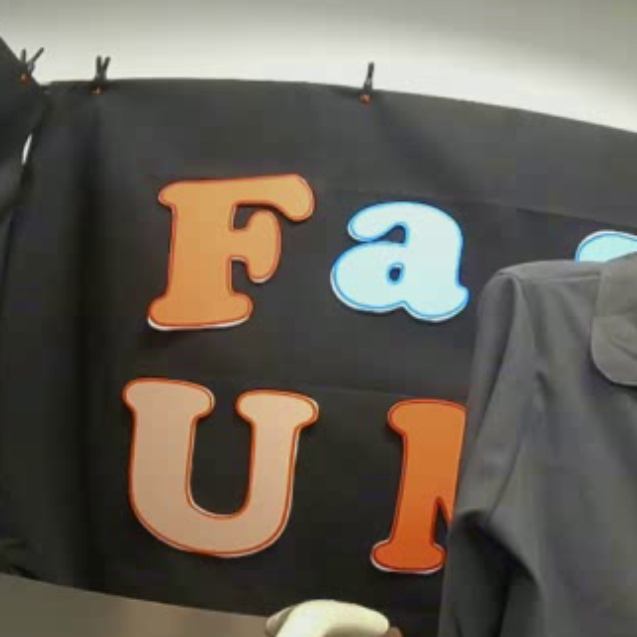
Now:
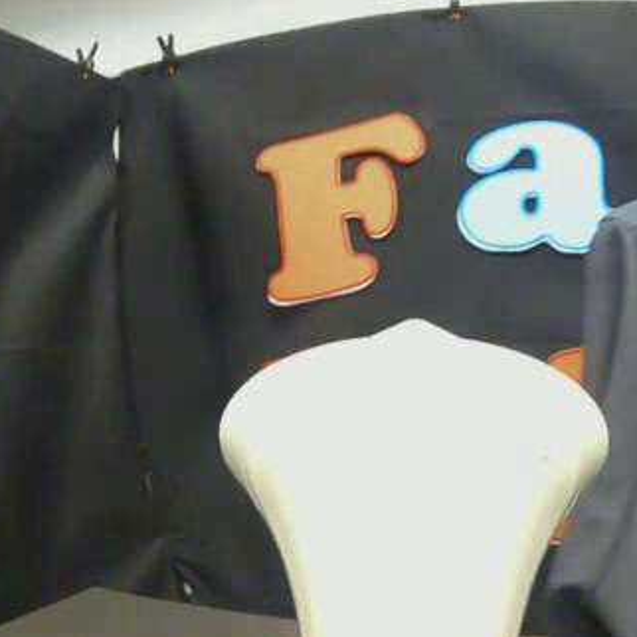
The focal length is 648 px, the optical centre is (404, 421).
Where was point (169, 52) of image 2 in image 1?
[101, 73]
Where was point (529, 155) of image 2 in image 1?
[401, 231]
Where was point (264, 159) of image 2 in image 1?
[168, 193]
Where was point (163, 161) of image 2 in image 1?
[68, 176]
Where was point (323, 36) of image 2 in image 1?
[243, 92]
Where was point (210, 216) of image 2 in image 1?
[101, 237]
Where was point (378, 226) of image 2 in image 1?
[259, 272]
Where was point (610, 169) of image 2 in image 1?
[467, 254]
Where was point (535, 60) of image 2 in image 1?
[424, 148]
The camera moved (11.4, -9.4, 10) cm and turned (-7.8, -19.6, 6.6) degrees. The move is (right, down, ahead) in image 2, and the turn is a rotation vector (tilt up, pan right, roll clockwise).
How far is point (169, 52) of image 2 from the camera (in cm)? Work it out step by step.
Same point in image 1: (101, 73)
Lens distortion: too large to triangulate
Depth ≈ 111.8 cm
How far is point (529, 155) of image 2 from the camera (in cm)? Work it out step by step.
Same point in image 1: (401, 231)
Lens distortion: too large to triangulate
Depth ≈ 96.4 cm
